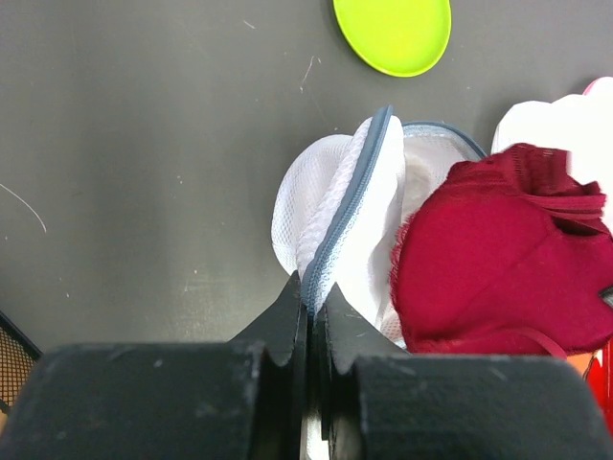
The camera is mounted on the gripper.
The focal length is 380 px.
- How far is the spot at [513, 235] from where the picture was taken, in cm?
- about 18.9cm
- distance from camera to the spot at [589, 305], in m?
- about 0.188m
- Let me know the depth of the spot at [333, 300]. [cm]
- about 10.8cm
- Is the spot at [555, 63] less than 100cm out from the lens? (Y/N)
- Y
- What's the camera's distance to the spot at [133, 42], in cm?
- about 32.6cm
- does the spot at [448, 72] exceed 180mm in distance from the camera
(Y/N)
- Y
